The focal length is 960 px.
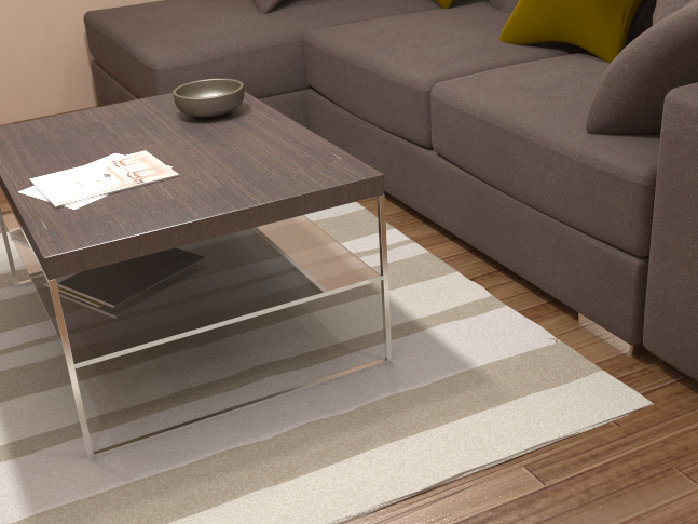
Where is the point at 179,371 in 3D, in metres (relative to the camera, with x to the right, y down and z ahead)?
(-0.48, 0.31, 2.67)

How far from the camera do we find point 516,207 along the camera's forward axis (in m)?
2.89

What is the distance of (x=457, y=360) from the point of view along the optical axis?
8.67ft

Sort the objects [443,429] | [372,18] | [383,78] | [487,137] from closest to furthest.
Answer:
1. [443,429]
2. [487,137]
3. [383,78]
4. [372,18]

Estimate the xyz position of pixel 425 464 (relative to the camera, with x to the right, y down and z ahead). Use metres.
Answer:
(0.18, 0.47, 2.24)

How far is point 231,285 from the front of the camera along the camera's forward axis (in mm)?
2546

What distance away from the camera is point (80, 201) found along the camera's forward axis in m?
2.37

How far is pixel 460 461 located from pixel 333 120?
199cm

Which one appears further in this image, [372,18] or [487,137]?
[372,18]

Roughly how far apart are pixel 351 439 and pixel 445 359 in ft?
1.44

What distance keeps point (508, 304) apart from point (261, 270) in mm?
793

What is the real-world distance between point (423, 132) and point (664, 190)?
1.12m

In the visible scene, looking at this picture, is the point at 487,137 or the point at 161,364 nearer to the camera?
the point at 161,364

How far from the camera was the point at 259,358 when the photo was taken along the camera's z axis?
8.90 feet

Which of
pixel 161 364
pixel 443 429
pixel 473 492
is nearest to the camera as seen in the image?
pixel 473 492

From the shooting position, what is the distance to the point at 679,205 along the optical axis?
7.50 feet

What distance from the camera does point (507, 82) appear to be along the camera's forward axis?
3.07 m

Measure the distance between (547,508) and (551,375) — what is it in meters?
0.52

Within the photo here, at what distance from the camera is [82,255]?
2120mm

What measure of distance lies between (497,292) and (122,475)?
1.31m

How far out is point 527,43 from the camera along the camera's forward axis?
345cm

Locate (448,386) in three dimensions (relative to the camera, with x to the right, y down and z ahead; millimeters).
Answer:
(260, 327, 2530)

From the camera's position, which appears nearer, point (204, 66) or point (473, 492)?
point (473, 492)
